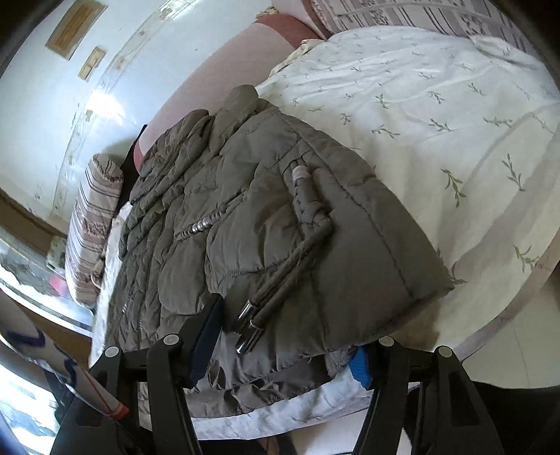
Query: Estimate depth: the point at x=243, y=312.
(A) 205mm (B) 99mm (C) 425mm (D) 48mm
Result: B
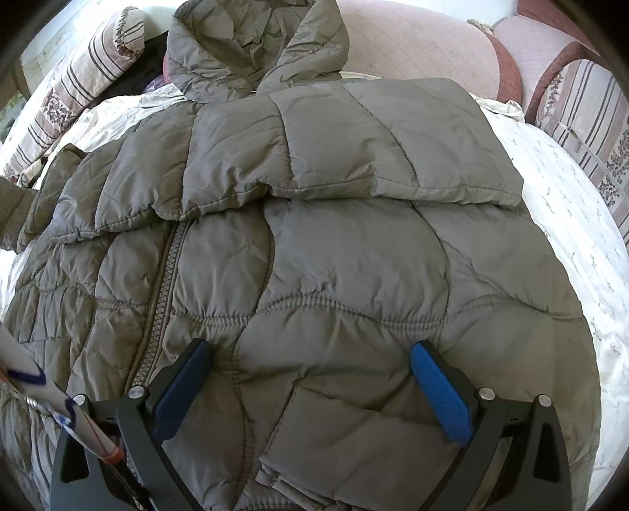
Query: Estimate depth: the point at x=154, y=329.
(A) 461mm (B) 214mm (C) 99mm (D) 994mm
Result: C
